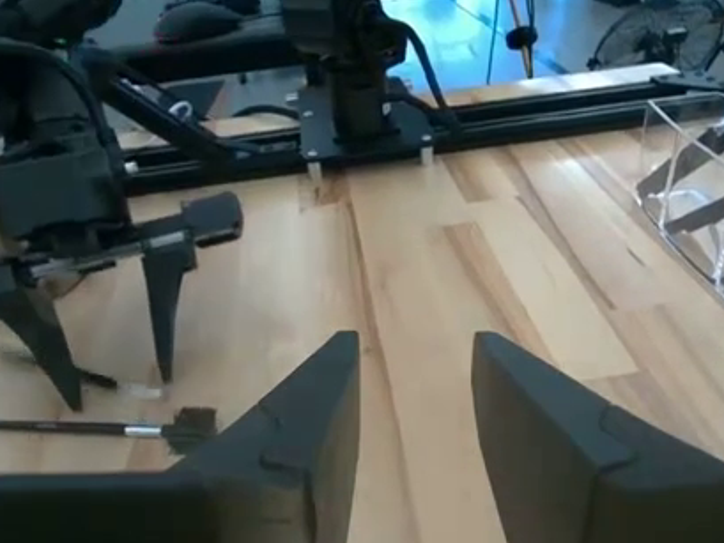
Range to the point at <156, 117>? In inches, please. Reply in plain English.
The point at <156, 117> is at a depth of 20.1 inches.
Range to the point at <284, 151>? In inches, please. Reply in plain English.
The point at <284, 151> is at a depth of 21.4 inches.
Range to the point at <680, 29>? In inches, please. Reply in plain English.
The point at <680, 29> is at a depth of 95.7 inches.
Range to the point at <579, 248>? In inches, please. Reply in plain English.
The point at <579, 248> is at a depth of 16.0 inches.
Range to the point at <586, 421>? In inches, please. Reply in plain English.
The point at <586, 421> is at a depth of 2.8 inches.
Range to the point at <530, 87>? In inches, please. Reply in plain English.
The point at <530, 87> is at a depth of 26.5 inches.
